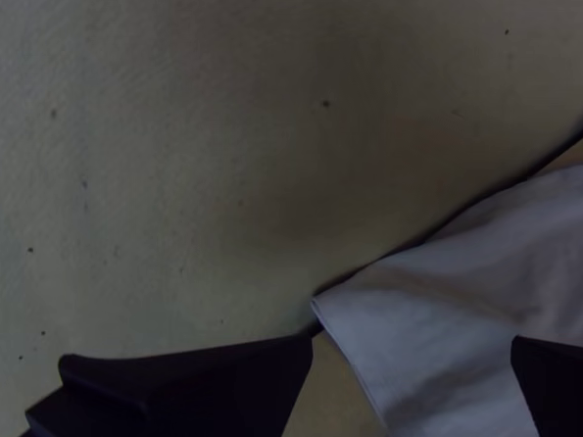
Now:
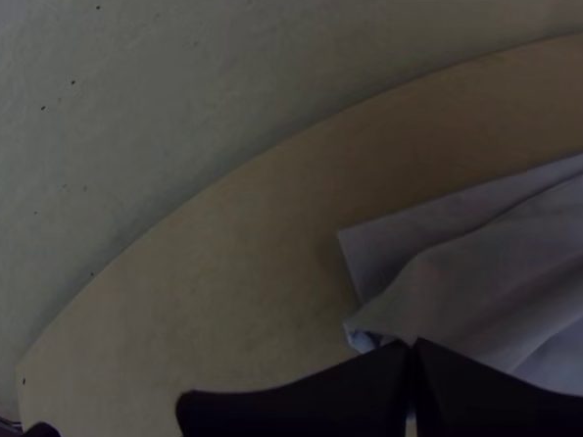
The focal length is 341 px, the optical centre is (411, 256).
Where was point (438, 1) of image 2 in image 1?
[476, 134]
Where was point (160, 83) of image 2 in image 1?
[150, 315]
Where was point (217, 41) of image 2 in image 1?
[207, 259]
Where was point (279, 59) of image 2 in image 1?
[291, 257]
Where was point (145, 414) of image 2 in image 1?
out of view
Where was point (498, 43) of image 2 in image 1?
[529, 156]
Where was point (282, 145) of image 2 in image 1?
hidden
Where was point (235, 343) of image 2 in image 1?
out of view
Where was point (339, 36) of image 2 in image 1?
[361, 212]
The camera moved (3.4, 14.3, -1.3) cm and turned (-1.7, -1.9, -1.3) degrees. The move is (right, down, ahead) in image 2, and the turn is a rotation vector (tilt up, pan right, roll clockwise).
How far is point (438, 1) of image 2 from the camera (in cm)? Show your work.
Same point in image 1: (476, 134)
Lens distortion: too large to triangulate
Depth by eye ≈ 25.3 cm
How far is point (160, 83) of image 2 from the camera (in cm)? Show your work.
Same point in image 1: (150, 315)
Lens distortion: too large to triangulate
Depth by eye ≈ 16.0 cm
